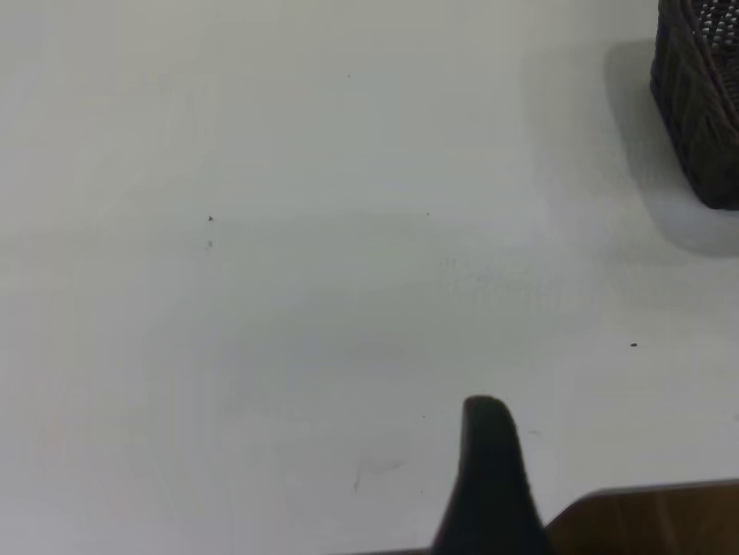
The range from the camera to the point at (x=634, y=365) is 454mm.
From where the picture was taken, the point at (x=567, y=153) is about 530mm away.
The point at (x=79, y=161) has a depth from the camera of 521mm.
From the viewpoint, the point at (x=380, y=141) is farther than the point at (x=225, y=340) by approximately 74mm.
The estimated depth of the point at (x=127, y=64) from the camera is 563mm.
The point at (x=127, y=64) and the point at (x=634, y=365) sit about 439mm from each other.
